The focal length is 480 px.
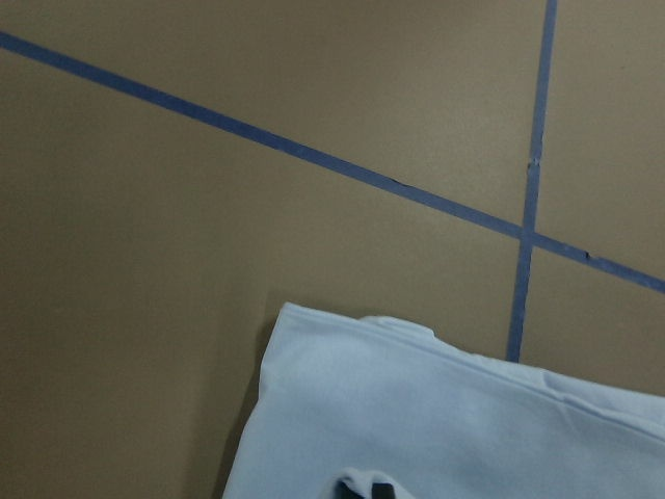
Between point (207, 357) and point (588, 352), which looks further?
point (588, 352)

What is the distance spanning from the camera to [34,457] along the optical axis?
0.678 feet

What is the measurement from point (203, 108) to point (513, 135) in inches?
7.69

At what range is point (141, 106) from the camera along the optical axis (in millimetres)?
266

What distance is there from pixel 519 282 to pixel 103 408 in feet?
0.76

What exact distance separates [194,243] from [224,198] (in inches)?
1.19

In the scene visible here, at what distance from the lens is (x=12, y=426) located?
208mm

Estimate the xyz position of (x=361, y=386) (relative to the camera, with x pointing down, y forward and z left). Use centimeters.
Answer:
(6.7, 24.2, -1.4)

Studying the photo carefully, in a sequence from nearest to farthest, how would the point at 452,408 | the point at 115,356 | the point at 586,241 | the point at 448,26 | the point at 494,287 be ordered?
the point at 115,356, the point at 452,408, the point at 494,287, the point at 586,241, the point at 448,26

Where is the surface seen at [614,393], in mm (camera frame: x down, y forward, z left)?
(81, 275, -161)

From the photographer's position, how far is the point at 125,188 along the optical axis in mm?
250

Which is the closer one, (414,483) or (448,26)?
(414,483)

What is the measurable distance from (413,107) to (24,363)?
0.824 feet

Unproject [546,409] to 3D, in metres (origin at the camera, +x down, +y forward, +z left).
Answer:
(0.085, 0.262, -0.116)

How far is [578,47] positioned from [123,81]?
1.028 feet

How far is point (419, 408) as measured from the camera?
0.807ft

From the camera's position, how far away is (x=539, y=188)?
30.9cm

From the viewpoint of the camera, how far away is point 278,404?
0.23 m

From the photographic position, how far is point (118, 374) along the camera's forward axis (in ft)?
0.73

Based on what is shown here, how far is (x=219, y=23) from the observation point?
0.966 ft

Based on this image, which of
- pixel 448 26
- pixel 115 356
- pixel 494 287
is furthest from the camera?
pixel 448 26

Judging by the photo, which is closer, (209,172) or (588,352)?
(209,172)

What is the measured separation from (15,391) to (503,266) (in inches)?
10.14
